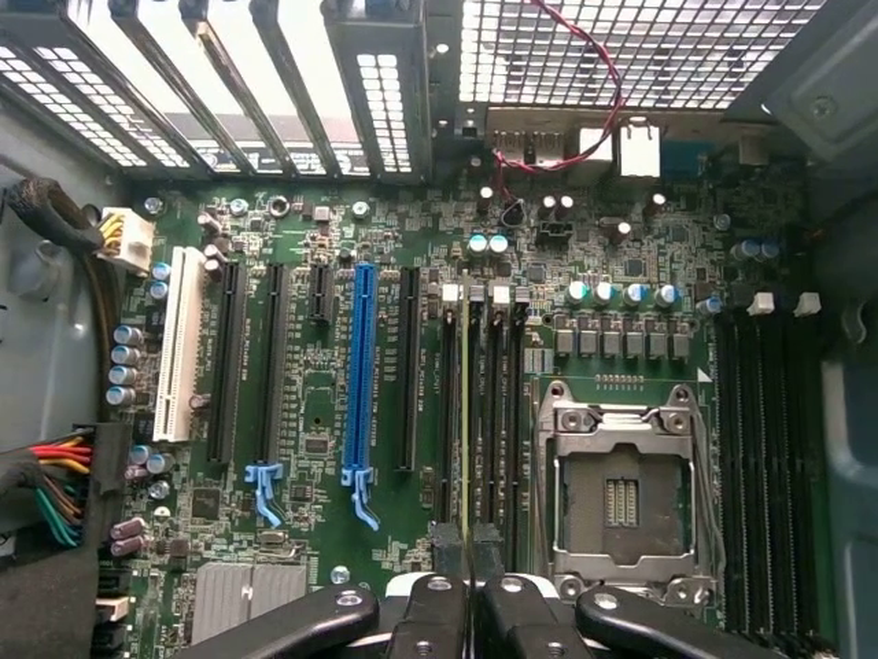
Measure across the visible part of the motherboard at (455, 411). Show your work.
Actual size ≈ 26.5 cm
Opposite edges: (131, 422), (719, 403)
Size in pixels = √((719 − 131)² + (422 − 403)²) = 588 px
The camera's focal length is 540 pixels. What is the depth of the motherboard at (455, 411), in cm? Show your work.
Depth = focal length × actual size ÷ size in pixels = 540 × 26.5 ÷ 588 = 24.3 cm
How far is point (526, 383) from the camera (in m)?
0.24
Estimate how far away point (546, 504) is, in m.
0.23
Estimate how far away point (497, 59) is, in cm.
19.7
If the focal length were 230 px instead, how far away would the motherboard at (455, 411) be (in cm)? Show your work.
Depth = focal length × actual size ÷ size in pixels = 230 × 26.5 ÷ 588 = 10.4 cm
